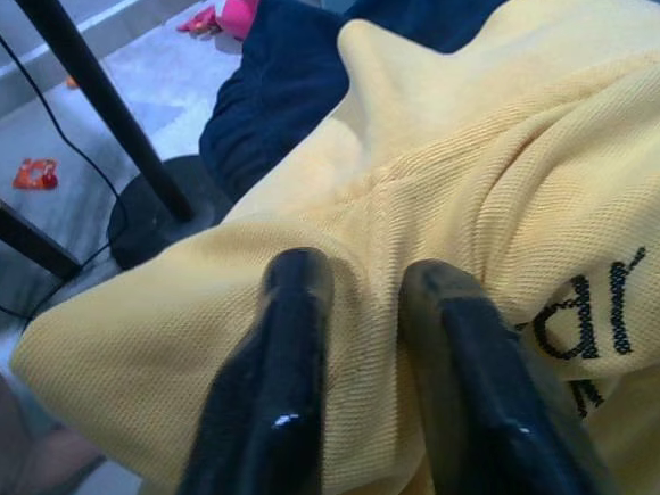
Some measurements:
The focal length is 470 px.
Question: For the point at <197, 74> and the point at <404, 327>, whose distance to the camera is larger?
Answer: point at <197, 74>

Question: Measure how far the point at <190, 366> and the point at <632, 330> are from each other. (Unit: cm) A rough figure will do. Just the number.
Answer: 9

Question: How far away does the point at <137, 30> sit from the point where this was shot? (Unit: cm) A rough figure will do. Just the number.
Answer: 117

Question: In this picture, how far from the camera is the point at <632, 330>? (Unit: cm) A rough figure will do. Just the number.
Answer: 9

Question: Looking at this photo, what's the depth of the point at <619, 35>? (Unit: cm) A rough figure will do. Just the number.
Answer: 13

